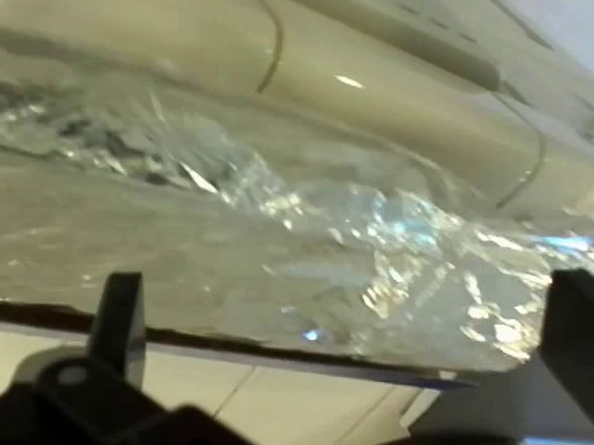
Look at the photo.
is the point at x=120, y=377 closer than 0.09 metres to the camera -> Nope
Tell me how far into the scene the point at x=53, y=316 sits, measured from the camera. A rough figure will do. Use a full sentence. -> In camera coordinates, the point at x=53, y=316 has a depth of 0.32 metres.
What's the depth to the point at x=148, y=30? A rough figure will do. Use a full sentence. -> The distance between the lens and the point at x=148, y=30 is 0.24 metres.
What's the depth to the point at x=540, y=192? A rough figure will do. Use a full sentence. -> Along the camera's viewing axis, the point at x=540, y=192 is 0.39 metres out.
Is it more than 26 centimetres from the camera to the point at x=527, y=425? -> Yep
